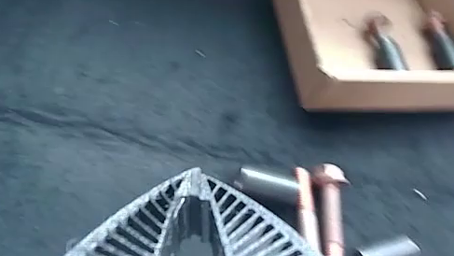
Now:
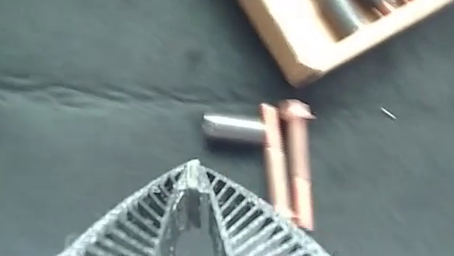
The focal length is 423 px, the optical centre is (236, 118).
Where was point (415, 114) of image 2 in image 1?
[448, 200]
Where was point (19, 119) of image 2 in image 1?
[45, 151]
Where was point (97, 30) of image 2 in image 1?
[137, 83]
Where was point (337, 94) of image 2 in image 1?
[369, 170]
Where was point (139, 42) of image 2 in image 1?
[176, 98]
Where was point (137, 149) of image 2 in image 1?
hidden
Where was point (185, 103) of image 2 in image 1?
[218, 158]
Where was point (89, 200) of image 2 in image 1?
hidden
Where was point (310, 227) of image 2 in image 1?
out of view
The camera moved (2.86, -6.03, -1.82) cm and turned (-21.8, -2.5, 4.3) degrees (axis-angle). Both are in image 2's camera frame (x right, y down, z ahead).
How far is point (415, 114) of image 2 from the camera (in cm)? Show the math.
Match in image 1: (448, 200)
Lens distortion: small
With the camera's turn undone = (448, 200) rotated by (21.8, 2.5, -4.3) degrees = (473, 20)
Parallax in y = 20 - 114 = -94 px
Pixels from centre = 20 - 118 = -98 px
Depth = (focal length * move down - pixels from centre * move ahead) / parallax = (423 * (-6.03) - (-98) * (-1.82)) / (-94) = (-2550.69 - 178.36) / (-94) = -2729.05 / (-94) = 29.0 cm
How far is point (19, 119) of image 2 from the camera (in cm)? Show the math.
Match in image 1: (45, 151)
Lens distortion: small
With the camera's turn undone = (45, 151) rotated by (21.8, 2.5, -4.3) degrees = (57, 1)
Parallax in y = 1 - 119 = -118 px
Pixels from centre = 1 - 118 = -117 px
Depth = (focal length * move down - pixels from centre * move ahead) / parallax = (423 * (-6.03) - (-117) * (-1.82)) / (-118) = (-2550.69 - 212.94) / (-118) = -2763.63 / (-118) = 23.4 cm
